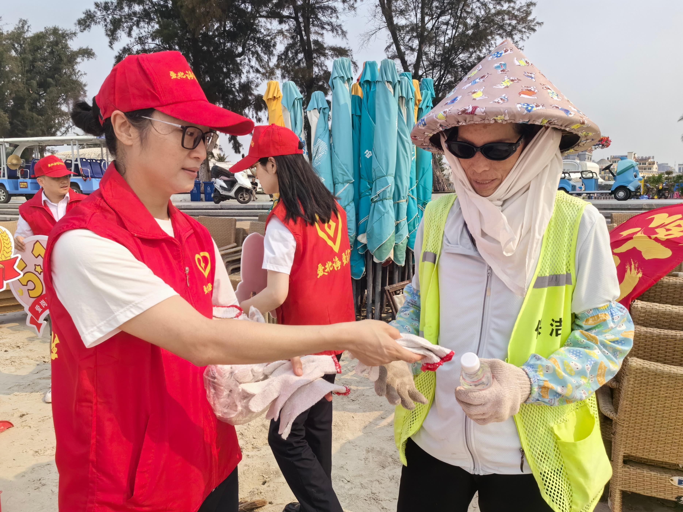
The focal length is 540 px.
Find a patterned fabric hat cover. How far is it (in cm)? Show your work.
Location: (507, 103)
Edge pixels: (420, 119), (599, 129)
Span in pixels = sqrt((599 - 420)^2 + (129 - 119)^2) = 179 px
Actual span ≈ 33.4 cm
Depth = focal length * actual span / span in pixels = 540 * 33.4 / 179 = 100.8 cm
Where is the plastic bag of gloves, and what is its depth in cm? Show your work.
Location: (233, 378)
Edge pixels: (230, 423), (238, 307)
Span in pixels = sqrt((238 - 230)^2 + (423 - 307)^2) = 116 px
Actual span ≈ 23.0 cm
Depth = focal length * actual span / span in pixels = 540 * 23.0 / 116 = 107.1 cm
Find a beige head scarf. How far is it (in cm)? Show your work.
Location: (513, 209)
Edge pixels: (496, 274), (542, 129)
Span in pixels = sqrt((542 - 496)^2 + (274 - 129)^2) = 152 px
Actual span ≈ 28.8 cm
Depth = focal length * actual span / span in pixels = 540 * 28.8 / 152 = 102.3 cm
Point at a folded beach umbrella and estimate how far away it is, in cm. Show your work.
Location: (383, 162)
Edge pixels: (379, 261), (388, 59)
Span in pixels = sqrt((388 - 379)^2 + (261 - 59)^2) = 202 px
Actual span ≈ 113.0 cm
Depth = focal length * actual span / span in pixels = 540 * 113.0 / 202 = 302.1 cm
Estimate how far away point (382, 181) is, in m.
3.009
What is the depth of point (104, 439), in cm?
88.0
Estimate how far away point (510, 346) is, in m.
0.994
